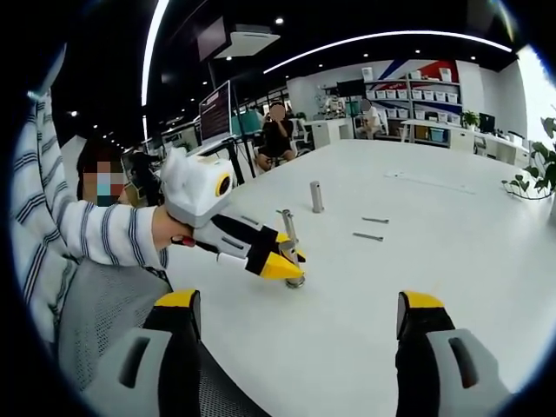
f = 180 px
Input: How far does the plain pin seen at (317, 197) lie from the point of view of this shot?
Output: 14.5 inches.
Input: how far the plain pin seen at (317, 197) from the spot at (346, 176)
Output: 8.6 inches.
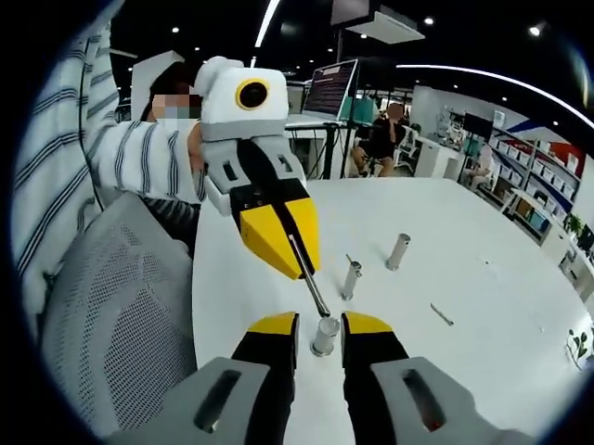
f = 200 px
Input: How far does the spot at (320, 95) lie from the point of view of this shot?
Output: 25.9 inches.
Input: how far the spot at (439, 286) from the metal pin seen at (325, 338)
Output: 9.5 inches.
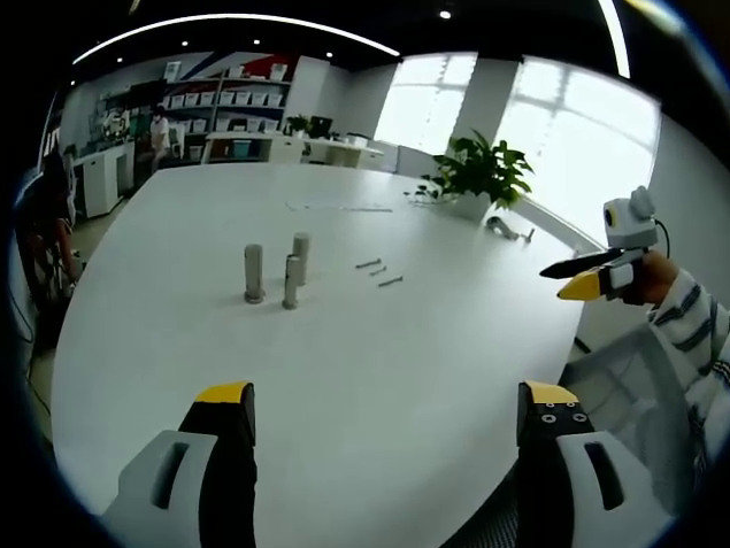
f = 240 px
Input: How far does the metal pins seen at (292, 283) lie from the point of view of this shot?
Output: 9.8 inches.
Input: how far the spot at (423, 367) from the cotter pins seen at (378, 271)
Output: 7.0 inches.
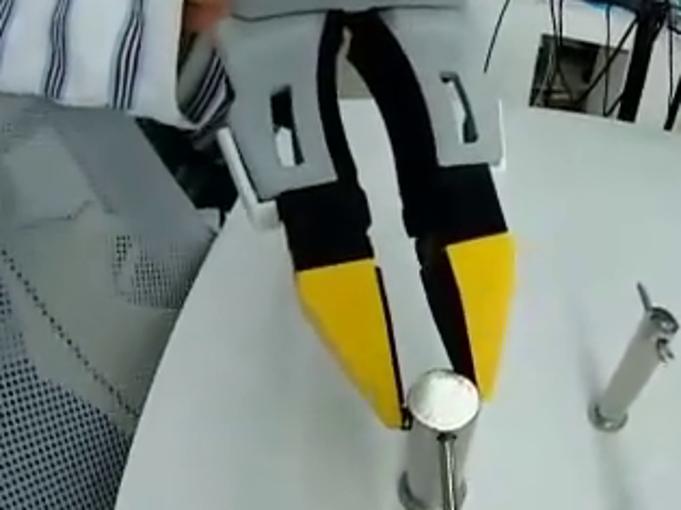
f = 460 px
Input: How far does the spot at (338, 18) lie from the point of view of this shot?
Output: 5.3 inches.
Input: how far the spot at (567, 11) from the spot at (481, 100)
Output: 73.1 inches.
